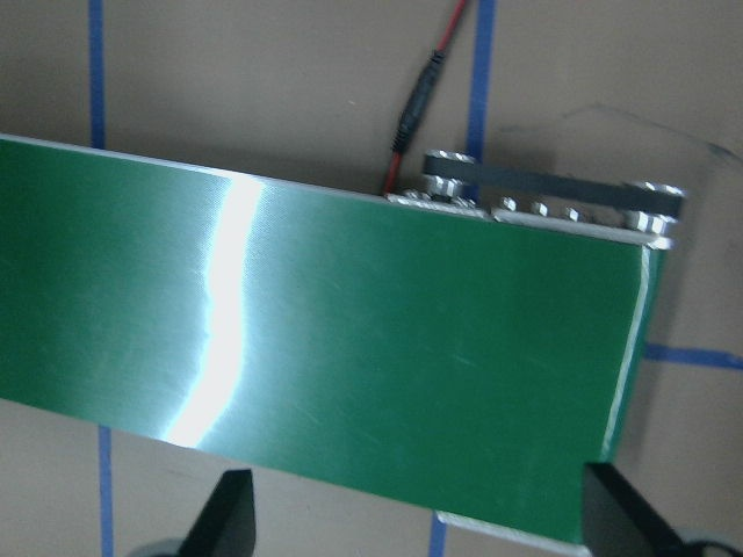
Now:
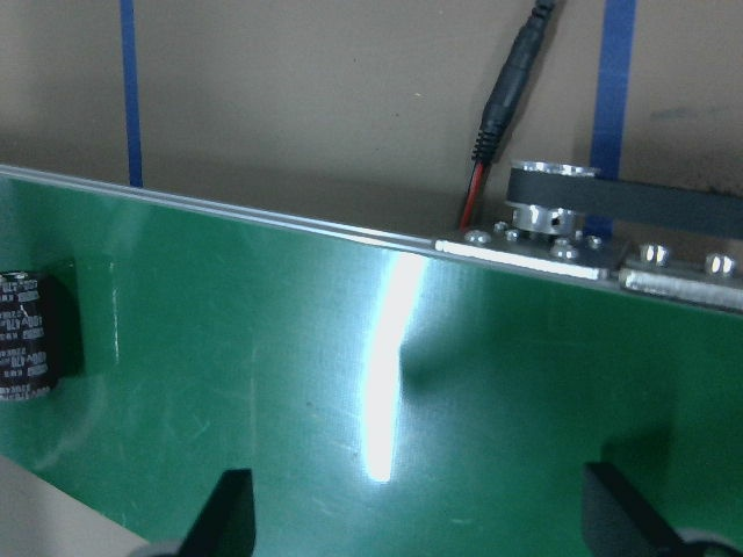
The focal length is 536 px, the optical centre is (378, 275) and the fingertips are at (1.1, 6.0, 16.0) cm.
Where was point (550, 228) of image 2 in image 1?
[448, 191]
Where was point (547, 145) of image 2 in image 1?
[439, 142]
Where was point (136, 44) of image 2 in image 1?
[103, 37]
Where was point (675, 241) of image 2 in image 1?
[515, 197]
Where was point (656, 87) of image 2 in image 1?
[502, 112]
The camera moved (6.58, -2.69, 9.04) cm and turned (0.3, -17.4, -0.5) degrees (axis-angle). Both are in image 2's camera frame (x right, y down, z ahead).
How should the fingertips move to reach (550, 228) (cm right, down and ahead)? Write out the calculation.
In image 1: (448, 191)
Lens distortion: small
With the camera's turn undone = (448, 191) rotated by (-0.3, 17.4, 0.5) degrees = (627, 188)
Parallax in x = 627 - 550 = 77 px
Pixels from centre = 627 - 378 = 249 px
Depth = (focal length * move right - pixels from centre * move ahead) / parallax = (536 * 6.58 - 249 * 9.04) / 77 = (3526.88 - 2250.96) / 77 = 1275.92 / 77 = 16.6 cm
Right of the camera = (x - centre x) * depth / focal length = (550 - 378) * 16.6 / 536 = 5.3 cm
Down from the camera = (y - centre y) * depth / focal length = (228 - 275) * 16.6 / 536 = -1.5 cm
From the fingertips = (right, down, depth) - fingertips = (5.3, -1.5, 16.6) - (1.1, 6.0, 16.0) = (4.2, -7.5, 0.6) cm
Is that point where the fingertips would close? no
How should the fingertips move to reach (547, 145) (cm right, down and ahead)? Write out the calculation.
In image 1: (439, 142)
Lens distortion: small
With the camera's turn undone = (439, 142) rotated by (-0.3, 17.4, 0.5) degrees = (617, 135)
Parallax in x = 617 - 547 = 70 px
Pixels from centre = 617 - 378 = 239 px
Depth = (focal length * move right - pixels from centre * move ahead) / parallax = (536 * 6.58 - 239 * 9.04) / 70 = (3526.88 - 2160.56) / 70 = 1366.32 / 70 = 19.5 cm
Right of the camera = (x - centre x) * depth / focal length = (547 - 378) * 19.5 / 536 = 6.1 cm
Down from the camera = (y - centre y) * depth / focal length = (145 - 275) * 19.5 / 536 = -4.7 cm
From the fingertips = (right, down, depth) - fingertips = (6.1, -4.7, 19.5) - (1.1, 6.0, 16.0) = (5.0, -10.7, 3.5) cm
Is that point where the fingertips would close? no
